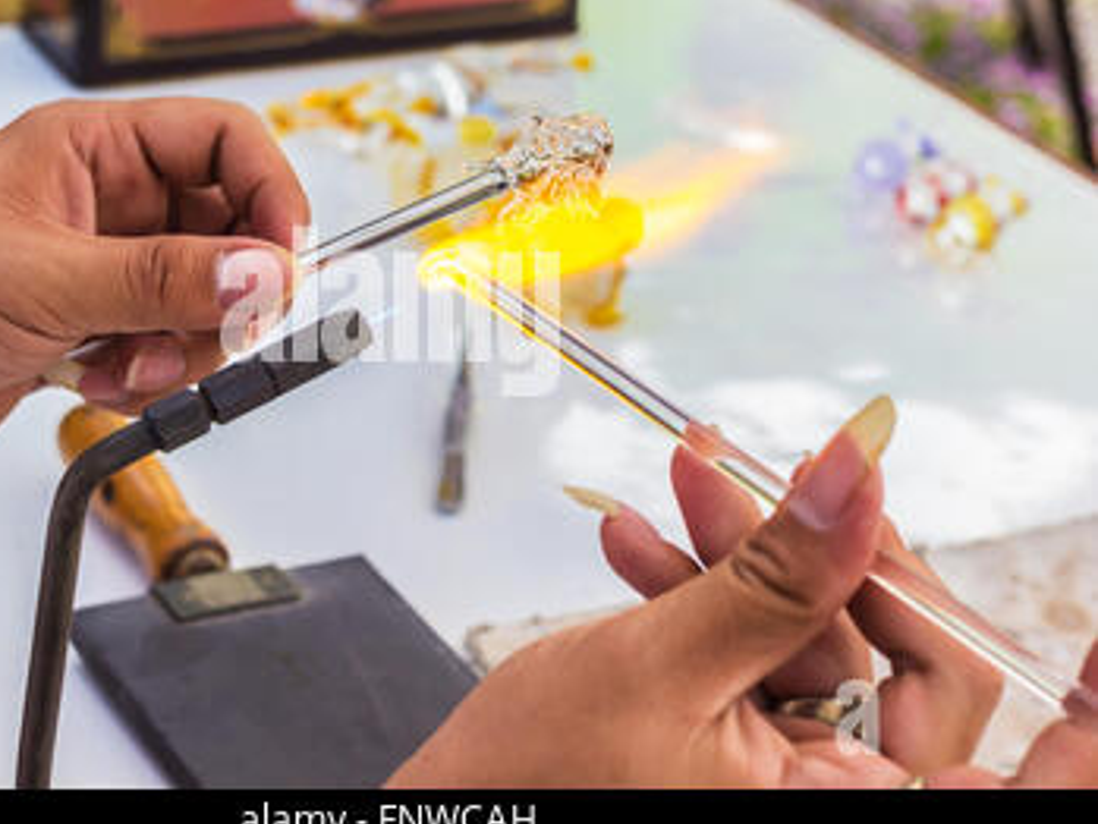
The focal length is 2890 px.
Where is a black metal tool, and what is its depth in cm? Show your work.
Pixel: (130, 451)
Opposite edges: (17, 784), (344, 312)
Size in the image = sqrt((344 - 17)^2 + (784 - 312)^2) = 574 px
True size: about 12.9 cm
Distance = focal length * true size / size in the image = 2890 * 12.9 / 574 = 64.9 cm
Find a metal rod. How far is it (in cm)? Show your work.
Pixel: (410, 218)
Opposite edges: (300, 262), (508, 174)
Size in the image = sqrt((508 - 300)^2 + (262 - 174)^2) = 226 px
True size: about 5.1 cm
Distance = focal length * true size / size in the image = 2890 * 5.1 / 226 = 65.2 cm
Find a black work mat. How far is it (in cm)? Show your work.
Pixel: (278, 684)
Opposite edges: (95, 677), (473, 684)
Size in the image = sqrt((473 - 95)^2 + (684 - 677)^2) = 378 px
True size: about 10.0 cm
Distance = focal length * true size / size in the image = 2890 * 10.0 / 378 = 76.5 cm
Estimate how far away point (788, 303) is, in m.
0.970
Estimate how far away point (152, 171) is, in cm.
78.6
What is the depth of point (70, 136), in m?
0.762
